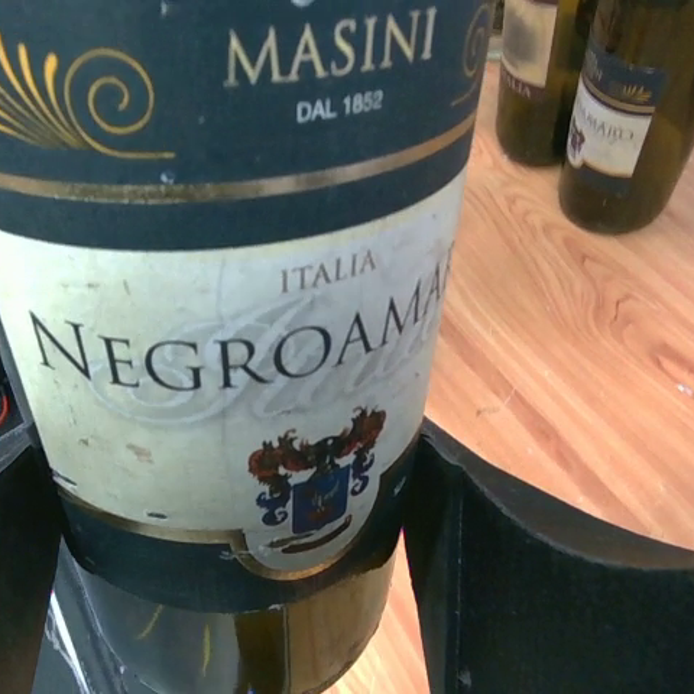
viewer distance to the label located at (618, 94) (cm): 34.5
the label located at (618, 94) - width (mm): 46
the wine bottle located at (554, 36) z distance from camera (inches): 15.0
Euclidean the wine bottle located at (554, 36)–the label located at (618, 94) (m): 0.065
